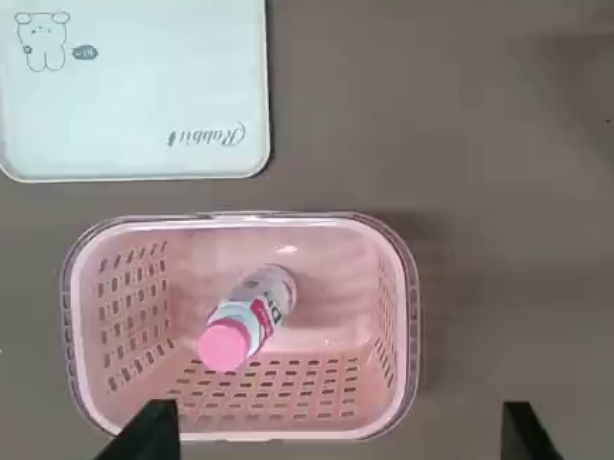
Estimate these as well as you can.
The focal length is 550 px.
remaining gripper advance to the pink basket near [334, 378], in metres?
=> 0.402
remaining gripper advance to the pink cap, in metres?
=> 0.267
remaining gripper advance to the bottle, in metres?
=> 0.317
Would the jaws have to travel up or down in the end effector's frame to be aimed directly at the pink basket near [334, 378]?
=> down
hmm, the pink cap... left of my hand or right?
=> left
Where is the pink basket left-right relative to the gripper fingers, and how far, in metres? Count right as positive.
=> -0.039
